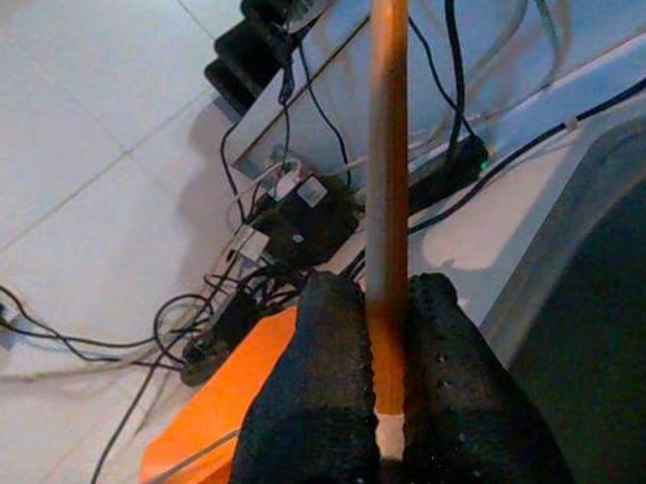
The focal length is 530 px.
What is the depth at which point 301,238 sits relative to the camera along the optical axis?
0.754m

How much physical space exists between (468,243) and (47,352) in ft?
2.176

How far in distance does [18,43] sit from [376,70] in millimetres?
943

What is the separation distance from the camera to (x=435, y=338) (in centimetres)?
7.7

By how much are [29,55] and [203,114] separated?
28.1 centimetres

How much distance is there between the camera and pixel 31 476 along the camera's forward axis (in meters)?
0.755

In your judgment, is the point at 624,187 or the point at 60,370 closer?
the point at 624,187

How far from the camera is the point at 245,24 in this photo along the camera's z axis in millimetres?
789

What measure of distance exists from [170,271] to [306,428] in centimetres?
86.3

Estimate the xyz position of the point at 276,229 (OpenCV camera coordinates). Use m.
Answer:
(-0.067, -0.019, 0.772)

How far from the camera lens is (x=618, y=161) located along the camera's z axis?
35.8cm

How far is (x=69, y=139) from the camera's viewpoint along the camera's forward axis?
85.2 centimetres

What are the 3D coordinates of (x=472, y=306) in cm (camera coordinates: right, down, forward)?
(10.6, 4.6, 35.7)

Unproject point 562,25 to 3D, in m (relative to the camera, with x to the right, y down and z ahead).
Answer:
(0.200, -0.181, 0.423)

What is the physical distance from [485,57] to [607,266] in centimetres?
24.2

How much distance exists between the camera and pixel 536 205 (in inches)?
15.88

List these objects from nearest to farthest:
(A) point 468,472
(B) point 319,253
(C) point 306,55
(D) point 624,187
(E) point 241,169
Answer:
(A) point 468,472, (D) point 624,187, (C) point 306,55, (B) point 319,253, (E) point 241,169

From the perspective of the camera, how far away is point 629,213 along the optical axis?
0.329m

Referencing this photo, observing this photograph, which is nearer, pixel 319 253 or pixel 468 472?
pixel 468 472

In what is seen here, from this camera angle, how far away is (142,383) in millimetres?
833

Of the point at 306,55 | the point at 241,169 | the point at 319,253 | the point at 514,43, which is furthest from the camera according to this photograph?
the point at 241,169

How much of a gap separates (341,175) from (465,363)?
0.716 m

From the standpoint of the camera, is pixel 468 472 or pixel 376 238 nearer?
pixel 468 472
